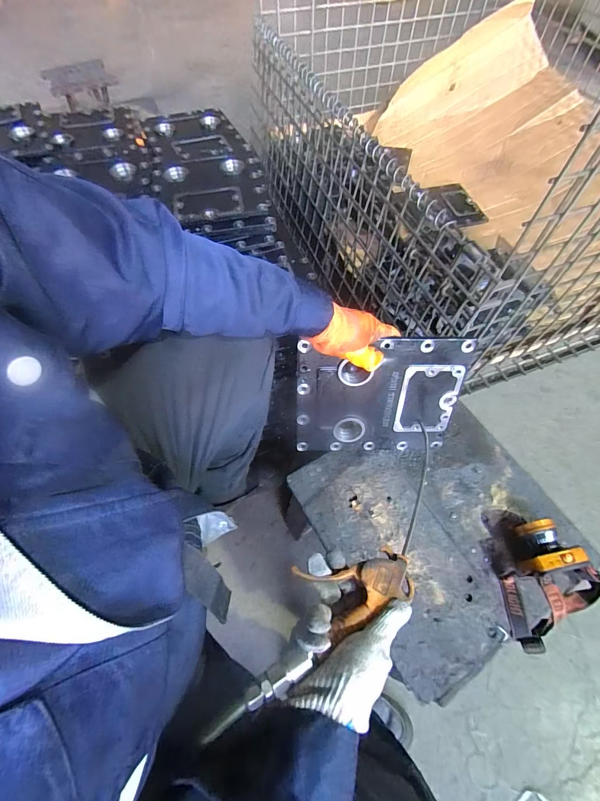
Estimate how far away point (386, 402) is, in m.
0.55
